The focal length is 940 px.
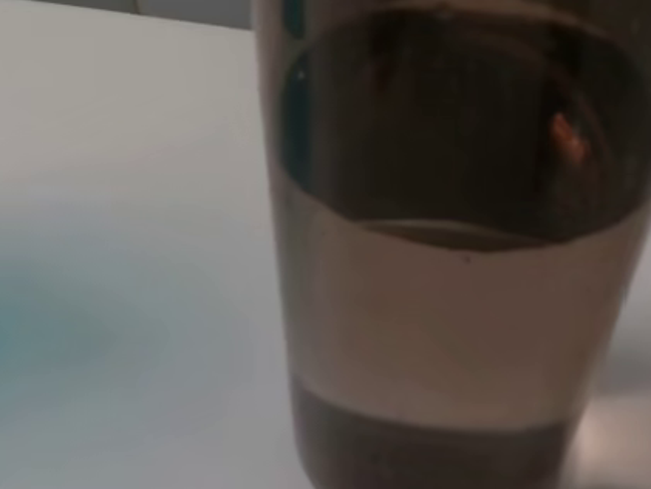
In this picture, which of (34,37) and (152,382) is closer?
(152,382)

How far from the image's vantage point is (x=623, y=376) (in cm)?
24.8

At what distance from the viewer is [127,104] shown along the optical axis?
0.34 m

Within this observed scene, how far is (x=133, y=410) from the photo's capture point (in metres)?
0.24

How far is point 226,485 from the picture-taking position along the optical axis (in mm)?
226

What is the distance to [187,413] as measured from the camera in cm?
24.0

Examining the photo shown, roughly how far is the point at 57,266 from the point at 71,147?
58mm

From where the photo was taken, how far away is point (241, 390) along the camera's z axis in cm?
24.6

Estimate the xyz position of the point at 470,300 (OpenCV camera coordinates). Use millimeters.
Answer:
(24, 9, 157)

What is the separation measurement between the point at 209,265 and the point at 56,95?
4.11 inches

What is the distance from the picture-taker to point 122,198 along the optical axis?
0.30 meters

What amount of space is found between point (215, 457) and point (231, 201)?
0.314 ft

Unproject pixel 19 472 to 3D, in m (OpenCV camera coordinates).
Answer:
(-0.075, 0.056, 0.231)

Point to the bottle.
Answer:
[452, 276]

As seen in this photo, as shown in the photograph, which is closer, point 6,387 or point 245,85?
point 6,387

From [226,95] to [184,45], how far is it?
35 mm

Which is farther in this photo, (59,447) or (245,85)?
(245,85)

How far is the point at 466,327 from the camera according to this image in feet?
0.53
